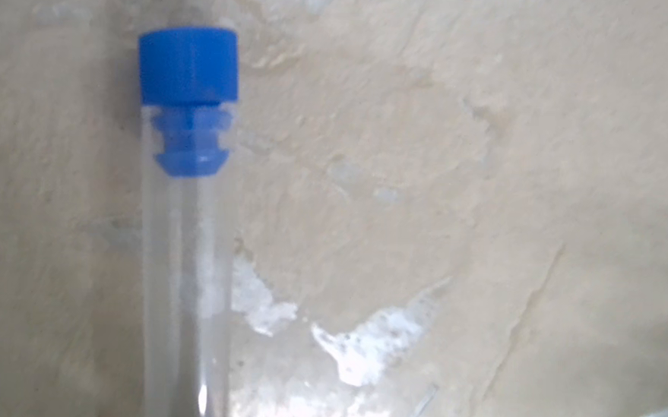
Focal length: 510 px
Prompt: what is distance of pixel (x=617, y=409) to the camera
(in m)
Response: 0.142 m

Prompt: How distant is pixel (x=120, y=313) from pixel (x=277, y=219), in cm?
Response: 3.3 cm

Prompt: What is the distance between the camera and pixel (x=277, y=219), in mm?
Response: 96 mm

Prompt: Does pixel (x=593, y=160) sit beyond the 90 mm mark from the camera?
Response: yes

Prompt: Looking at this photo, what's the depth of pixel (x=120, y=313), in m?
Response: 0.086 m

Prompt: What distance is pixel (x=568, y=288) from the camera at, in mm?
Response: 129 mm

